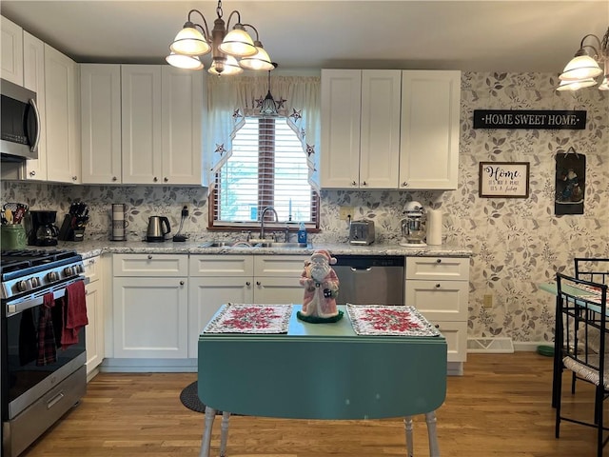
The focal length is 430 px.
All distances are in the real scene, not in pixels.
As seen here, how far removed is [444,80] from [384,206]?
1123mm

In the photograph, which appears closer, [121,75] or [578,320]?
[578,320]

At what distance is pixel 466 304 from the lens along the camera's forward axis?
3.24m

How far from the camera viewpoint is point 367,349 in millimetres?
1587

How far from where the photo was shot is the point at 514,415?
2660 mm

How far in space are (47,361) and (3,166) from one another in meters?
1.29

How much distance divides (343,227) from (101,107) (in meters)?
2.20

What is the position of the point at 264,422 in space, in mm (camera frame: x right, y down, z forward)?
(-238, 1140, 2541)

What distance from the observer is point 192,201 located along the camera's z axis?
3.78 metres

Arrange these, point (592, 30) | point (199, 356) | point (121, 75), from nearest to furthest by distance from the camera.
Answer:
point (199, 356)
point (592, 30)
point (121, 75)

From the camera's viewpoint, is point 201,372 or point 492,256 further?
point 492,256

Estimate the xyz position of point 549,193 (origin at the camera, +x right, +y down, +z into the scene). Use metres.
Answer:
(2.16, -0.31, 3.80)

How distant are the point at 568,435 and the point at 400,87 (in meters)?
2.60

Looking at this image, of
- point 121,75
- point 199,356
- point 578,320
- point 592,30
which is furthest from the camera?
point 121,75

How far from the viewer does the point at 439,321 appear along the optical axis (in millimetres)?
3254

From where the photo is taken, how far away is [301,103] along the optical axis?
3666 mm

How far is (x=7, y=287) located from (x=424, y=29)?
2.82 metres

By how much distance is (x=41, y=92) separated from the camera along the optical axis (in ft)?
9.55

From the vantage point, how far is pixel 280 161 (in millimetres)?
3814

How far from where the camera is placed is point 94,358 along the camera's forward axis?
3.04 m

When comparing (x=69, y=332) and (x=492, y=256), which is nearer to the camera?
(x=69, y=332)

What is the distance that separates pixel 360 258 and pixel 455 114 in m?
1.39

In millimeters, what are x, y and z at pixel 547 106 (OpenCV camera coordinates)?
(2121, -1067, 3764)
